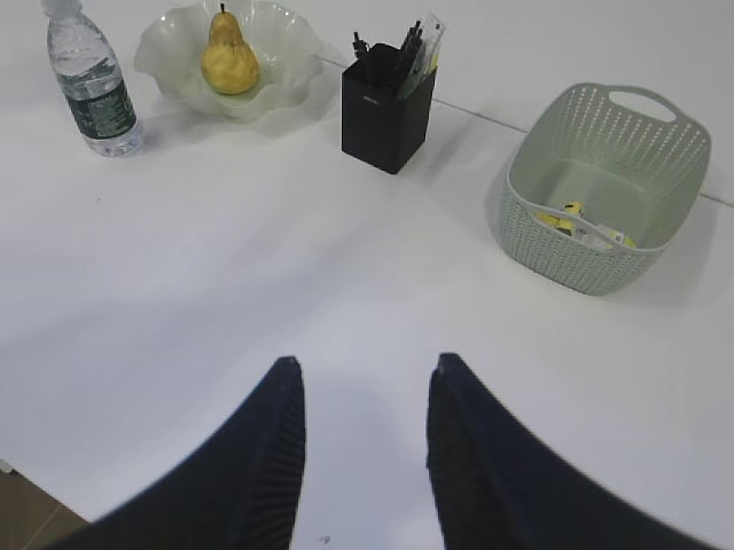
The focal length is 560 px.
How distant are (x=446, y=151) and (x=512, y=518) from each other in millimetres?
613

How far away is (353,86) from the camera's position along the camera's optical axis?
569 mm

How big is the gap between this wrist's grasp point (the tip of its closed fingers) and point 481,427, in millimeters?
39

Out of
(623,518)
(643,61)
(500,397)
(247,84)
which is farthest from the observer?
(643,61)

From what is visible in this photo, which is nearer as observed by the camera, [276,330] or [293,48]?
[276,330]

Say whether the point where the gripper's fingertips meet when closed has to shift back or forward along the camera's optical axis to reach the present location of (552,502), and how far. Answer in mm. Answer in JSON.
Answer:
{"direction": "back", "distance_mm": 53}

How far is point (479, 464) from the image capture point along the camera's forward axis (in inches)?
3.09

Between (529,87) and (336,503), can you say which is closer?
(336,503)

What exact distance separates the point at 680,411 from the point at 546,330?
121mm

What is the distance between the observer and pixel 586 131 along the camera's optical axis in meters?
0.621

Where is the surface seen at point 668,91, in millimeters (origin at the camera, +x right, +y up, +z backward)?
(387, 209, -735)

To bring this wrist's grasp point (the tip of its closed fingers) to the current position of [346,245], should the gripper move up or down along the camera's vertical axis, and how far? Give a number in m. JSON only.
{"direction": "up", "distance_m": 0.032}

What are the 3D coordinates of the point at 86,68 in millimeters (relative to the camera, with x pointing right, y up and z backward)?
(-272, 178, -547)

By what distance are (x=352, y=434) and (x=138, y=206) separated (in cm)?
32.7

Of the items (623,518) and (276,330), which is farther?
(276,330)

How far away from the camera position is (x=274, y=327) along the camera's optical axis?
0.500 m

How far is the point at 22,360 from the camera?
47.4cm

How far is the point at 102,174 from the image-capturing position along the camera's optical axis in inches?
24.07

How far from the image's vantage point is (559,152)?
63.1 centimetres

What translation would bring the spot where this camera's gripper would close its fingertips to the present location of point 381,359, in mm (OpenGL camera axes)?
(12, -67, -364)

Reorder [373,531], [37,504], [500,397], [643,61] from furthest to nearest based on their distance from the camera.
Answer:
[37,504] > [643,61] > [500,397] > [373,531]

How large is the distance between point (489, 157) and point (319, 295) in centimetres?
26.9

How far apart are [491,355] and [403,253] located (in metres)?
0.133

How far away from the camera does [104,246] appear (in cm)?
55.0

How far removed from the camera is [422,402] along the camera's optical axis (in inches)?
18.17

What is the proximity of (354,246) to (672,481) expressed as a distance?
0.330 meters

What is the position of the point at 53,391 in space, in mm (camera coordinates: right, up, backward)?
(-255, -112, -458)
